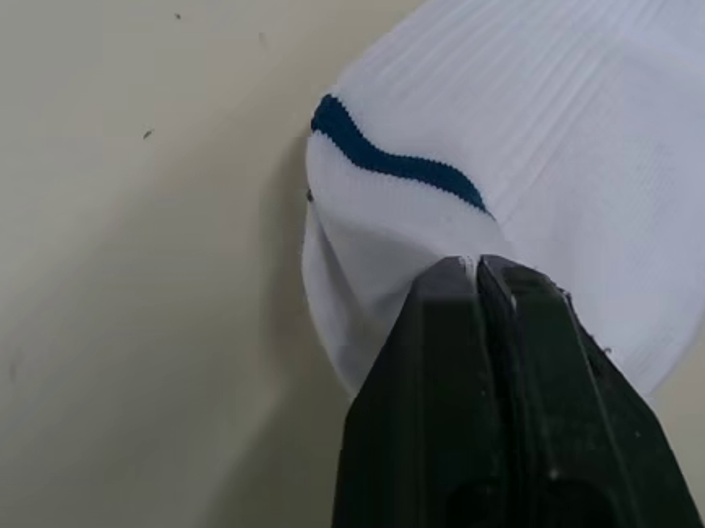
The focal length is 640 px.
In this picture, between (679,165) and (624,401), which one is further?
(679,165)

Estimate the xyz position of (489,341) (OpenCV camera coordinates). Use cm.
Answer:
(1.6, 0.9, 7.4)

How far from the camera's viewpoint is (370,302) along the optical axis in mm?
102

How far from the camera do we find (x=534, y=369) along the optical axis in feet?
0.215

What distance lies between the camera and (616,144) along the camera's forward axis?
0.126 m

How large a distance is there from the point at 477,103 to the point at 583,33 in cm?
3.5

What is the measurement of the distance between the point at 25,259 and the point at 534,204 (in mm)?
89

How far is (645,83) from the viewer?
13.2 centimetres

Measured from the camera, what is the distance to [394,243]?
100 millimetres

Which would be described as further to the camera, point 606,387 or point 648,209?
point 648,209

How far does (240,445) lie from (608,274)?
0.234ft

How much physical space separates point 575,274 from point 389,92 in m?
0.048

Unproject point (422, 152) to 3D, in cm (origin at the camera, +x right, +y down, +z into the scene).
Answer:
(1.3, -2.0, 11.5)

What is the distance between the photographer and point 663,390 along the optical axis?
0.122 metres

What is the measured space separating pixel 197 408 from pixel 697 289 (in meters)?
0.095

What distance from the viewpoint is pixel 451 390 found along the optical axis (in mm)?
65

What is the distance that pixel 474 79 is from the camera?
0.406ft

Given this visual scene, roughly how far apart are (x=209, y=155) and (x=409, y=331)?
0.222ft

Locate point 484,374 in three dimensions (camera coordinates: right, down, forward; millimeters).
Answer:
(14, 11, 67)

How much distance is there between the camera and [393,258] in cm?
9.9
